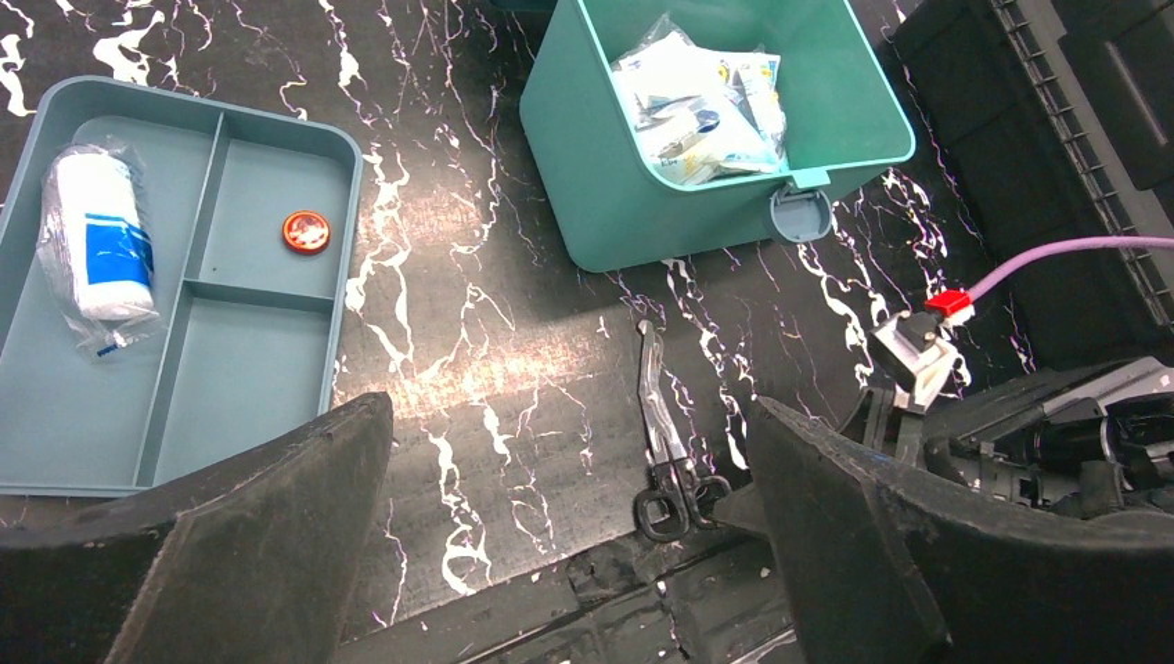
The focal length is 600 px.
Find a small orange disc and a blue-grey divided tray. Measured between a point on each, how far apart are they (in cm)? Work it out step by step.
Small orange disc: at (308, 227), depth ≈ 35.0 cm
Blue-grey divided tray: at (115, 422), depth ≈ 29.4 cm
Offset in the image plane ≈ 12.8 cm
Depth offset = 35.0 − 29.4 = 5.6 cm
Straight-line distance = √(offset in the image plane² + depth offset²) = √(12.8² + 5.6²) = 14.0 cm
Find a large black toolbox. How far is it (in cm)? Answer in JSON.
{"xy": [1041, 75], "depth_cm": 51.2}
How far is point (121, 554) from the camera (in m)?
0.062
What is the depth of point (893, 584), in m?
0.082
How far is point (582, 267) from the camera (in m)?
0.411
